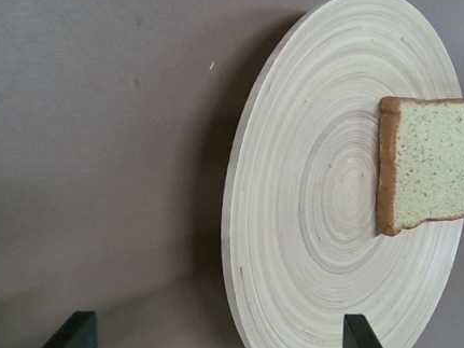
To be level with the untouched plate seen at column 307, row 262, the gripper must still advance 13.5 cm.
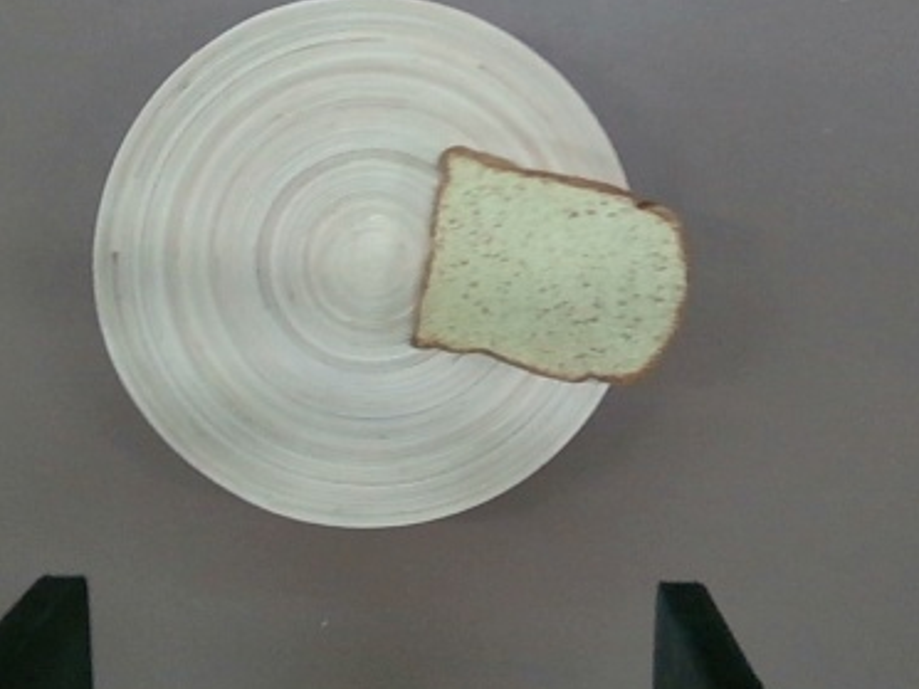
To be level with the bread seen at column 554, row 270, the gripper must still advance 35.7 cm.
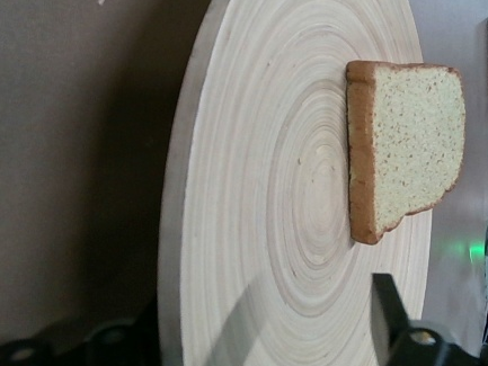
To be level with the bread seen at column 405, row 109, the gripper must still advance 13.4 cm.
